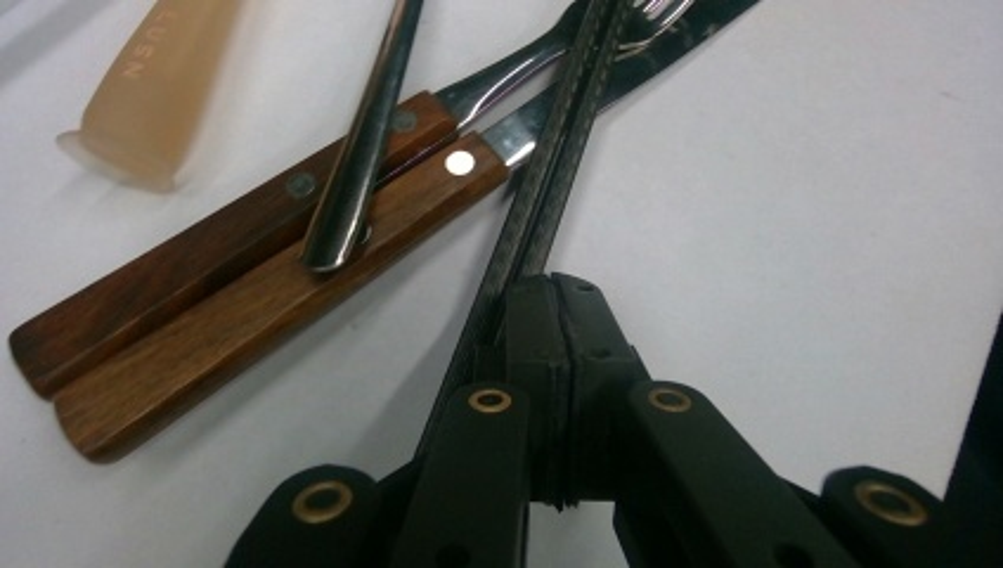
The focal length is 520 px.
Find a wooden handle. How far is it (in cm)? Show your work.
Position in the image: (124, 401)
Edges: (70, 435), (503, 163)
Size in pixels = sqrt((503 - 70)^2 + (435 - 163)^2) = 511 px
True size ≈ 9.5 cm
Distance = focal length * true size / size in pixels = 520 * 9.5 / 511 = 9.7 cm
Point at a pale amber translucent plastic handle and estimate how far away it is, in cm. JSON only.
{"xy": [131, 143], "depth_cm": 10.4}
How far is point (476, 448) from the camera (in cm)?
6.1
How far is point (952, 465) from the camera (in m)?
0.114
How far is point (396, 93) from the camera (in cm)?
11.8
